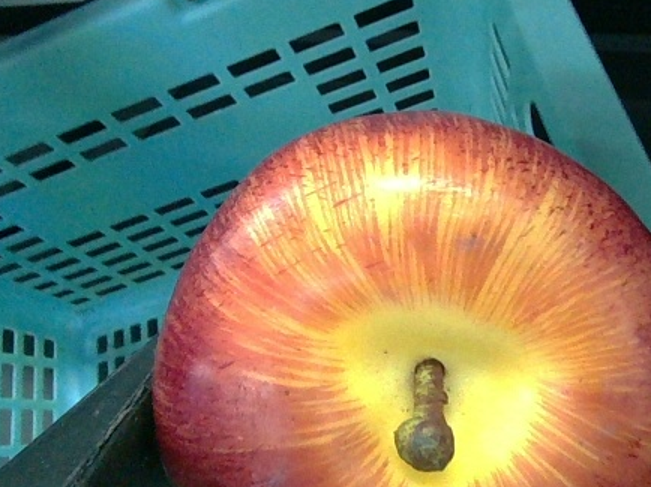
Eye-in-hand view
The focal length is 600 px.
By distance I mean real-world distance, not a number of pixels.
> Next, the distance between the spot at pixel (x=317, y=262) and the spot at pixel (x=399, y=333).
12 mm
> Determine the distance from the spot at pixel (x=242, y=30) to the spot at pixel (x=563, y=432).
217 mm
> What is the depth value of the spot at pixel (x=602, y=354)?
66 mm
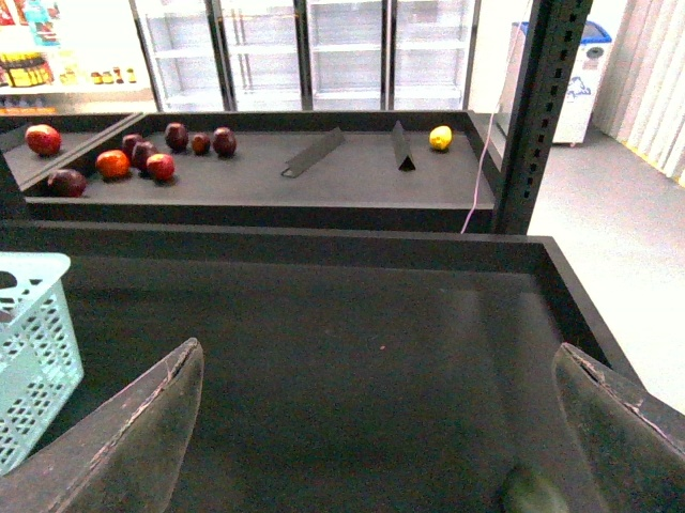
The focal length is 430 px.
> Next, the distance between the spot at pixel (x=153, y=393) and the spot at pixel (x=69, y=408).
599 mm
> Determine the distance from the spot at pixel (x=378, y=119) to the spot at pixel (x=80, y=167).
950 mm
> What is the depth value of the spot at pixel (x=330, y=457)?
504 mm
